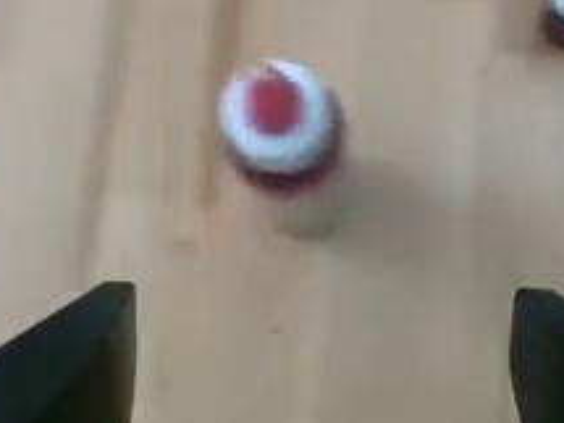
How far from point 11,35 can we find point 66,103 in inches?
1.53

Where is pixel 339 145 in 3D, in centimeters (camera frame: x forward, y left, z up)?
(23.8, -1.6, 1.9)

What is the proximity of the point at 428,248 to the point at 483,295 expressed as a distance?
0.025 metres

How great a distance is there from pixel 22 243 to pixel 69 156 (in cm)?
3.7

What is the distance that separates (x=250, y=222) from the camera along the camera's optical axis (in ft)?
1.017

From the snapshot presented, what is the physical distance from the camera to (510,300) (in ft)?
0.963

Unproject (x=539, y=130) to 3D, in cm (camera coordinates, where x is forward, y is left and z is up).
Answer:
(30.4, -9.1, 2.9)

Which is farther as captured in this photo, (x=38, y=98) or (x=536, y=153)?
(x=38, y=98)

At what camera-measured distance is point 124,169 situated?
320mm

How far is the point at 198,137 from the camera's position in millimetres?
319

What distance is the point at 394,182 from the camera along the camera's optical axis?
0.307 meters

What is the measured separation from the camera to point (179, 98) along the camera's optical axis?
1.060ft

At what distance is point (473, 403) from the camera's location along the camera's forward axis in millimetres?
288

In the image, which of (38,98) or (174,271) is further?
(38,98)

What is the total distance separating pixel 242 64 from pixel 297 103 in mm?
117

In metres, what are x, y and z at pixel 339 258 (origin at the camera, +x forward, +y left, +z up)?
(0.303, -0.020, -0.016)

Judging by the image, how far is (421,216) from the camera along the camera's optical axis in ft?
0.994

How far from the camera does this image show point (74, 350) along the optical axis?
8.4 centimetres

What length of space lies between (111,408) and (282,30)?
0.822ft

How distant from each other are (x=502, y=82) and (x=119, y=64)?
0.145 metres
